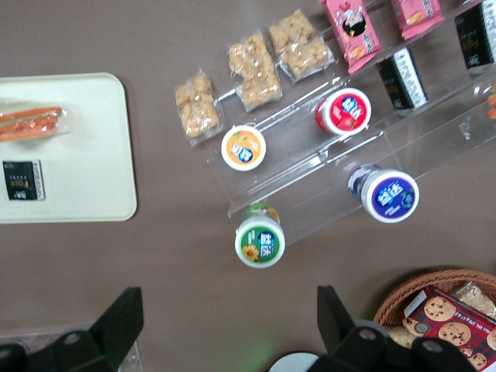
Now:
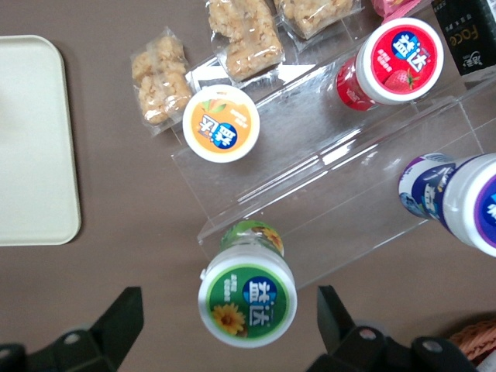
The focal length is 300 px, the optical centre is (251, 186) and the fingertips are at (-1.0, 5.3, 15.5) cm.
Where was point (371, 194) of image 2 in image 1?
[332, 188]
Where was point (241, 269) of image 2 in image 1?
[256, 227]
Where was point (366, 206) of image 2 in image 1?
[329, 195]
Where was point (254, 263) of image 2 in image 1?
[263, 224]
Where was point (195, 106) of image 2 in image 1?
[229, 138]
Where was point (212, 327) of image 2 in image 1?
[242, 257]
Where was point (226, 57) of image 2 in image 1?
[242, 91]
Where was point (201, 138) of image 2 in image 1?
[231, 156]
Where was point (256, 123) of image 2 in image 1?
[264, 147]
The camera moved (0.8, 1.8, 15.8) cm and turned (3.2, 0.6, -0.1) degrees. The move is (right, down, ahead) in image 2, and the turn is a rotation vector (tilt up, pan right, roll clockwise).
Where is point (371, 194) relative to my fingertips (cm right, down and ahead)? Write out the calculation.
Same point in image 1: (332, 188)
Lens distortion: small
Without the rotation = (332, 188) rotated by (-3.2, -0.6, 0.1) degrees = (329, 205)
Shift in x = 329 − 371 = -42 px
Pixels from centre = 329 − 251 = 78 px
Depth = (focal length × move right − pixels from centre × move ahead) ÷ shift = (300 × 0.8 − 78 × 15.8) ÷ (-42) = (240 − 1232.4) ÷ (-42) = -992.4 ÷ (-42) = 23.6 cm
Right of the camera = (x − centre x) × depth ÷ focal length = (371 − 251) × 23.6 ÷ 300 = 9.4 cm
Down from the camera = (y − centre y) × depth ÷ focal length = (194 − 186) × 23.6 ÷ 300 = 0.6 cm
From the fingertips = (right, down, depth) − fingertips = (9.4, 0.6, 23.6) − (-1.0, 5.3, 15.5) = (10.4, -4.7, 8.1) cm
Between the fingers? no
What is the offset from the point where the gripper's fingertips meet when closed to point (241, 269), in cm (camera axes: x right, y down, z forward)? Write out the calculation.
Same point in image 1: (256, 227)
Lens distortion: small
Without the rotation = (256, 227) rotated by (-3.2, -0.6, 0.1) degrees = (253, 244)
Shift in y = 244 − 269 = -25 px
Pixels from centre = 244 − 186 = 58 px
Depth = (focal length × move down − pixels from centre × move ahead) ÷ shift = (300 × 1.8 − 58 × 15.8) ÷ (-25) = (540 − 916.4) ÷ (-25) = -376.4 ÷ (-25) = 15.1 cm
Right of the camera = (x − centre x) × depth ÷ focal length = (241 − 251) × 15.1 ÷ 300 = -0.5 cm
Down from the camera = (y − centre y) × depth ÷ focal length = (269 − 186) × 15.1 ÷ 300 = 4.2 cm
From the fingertips = (right, down, depth) − fingertips = (-0.5, 4.2, 15.1) − (-1.0, 5.3, 15.5) = (0.5, -1.1, -0.4) cm
Between the fingers? maybe
